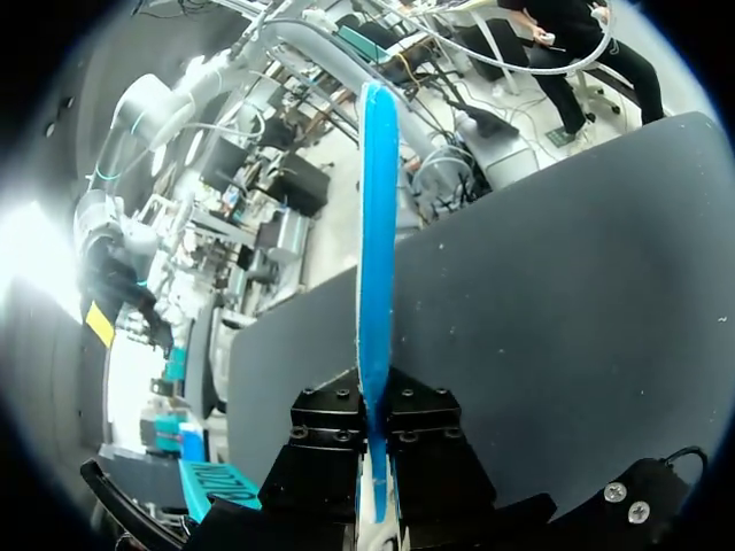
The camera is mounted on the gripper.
* **viewer distance to the spot at (287,434):** 30.9 cm.
* **the spot at (467,307) depth (from camera):** 19.9 cm.
* **true distance the spot at (230,392) to the spot at (467,307):** 65.7 cm.
* **the spot at (230,392) depth value:** 54.1 cm.
* **camera depth of the spot at (462,274):** 21.4 cm.
* **depth difference (the spot at (469,262) farther than the spot at (423,488)):** 16.6 cm.
